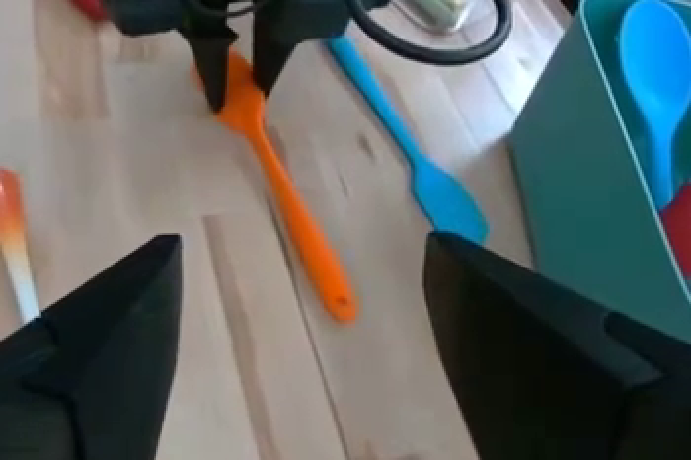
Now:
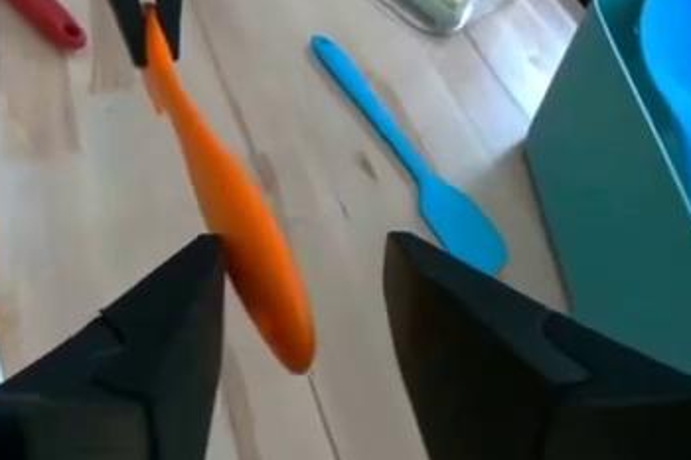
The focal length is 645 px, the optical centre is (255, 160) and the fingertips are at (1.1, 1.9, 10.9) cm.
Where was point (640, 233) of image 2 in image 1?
[605, 217]
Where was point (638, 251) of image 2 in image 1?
[602, 232]
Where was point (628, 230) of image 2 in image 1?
[595, 213]
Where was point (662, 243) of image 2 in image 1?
[622, 225]
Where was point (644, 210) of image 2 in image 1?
[610, 196]
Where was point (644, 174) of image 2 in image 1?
[613, 169]
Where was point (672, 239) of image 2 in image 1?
[632, 226]
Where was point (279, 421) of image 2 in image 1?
[276, 357]
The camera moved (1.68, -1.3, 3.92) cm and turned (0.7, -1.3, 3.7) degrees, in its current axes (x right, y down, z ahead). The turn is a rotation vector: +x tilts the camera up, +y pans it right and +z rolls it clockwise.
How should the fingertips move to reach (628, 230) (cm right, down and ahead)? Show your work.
In image 1: (595, 213)
Lens distortion: small
With the camera's turn undone = (595, 213) rotated by (-0.7, 1.3, -3.7) degrees = (617, 199)
Shift in y = 199 - 230 = -31 px
Pixels from centre = 199 - 160 = 39 px
Depth = (focal length * move down - pixels from centre * move ahead) / shift = (645 * (-1.3) - 39 * 3.92) / (-31) = (-838.5 - 152.88) / (-31) = -991.38 / (-31) = 32.0 cm
Right of the camera: about 18.7 cm
Down from the camera: about 3.5 cm
Offset = (right, down, depth) - fingertips = (18.7, 3.5, 32.0) - (1.1, 1.9, 10.9) = (17.6, 1.6, 21.1) cm
Would the fingertips close on that exact spot? no
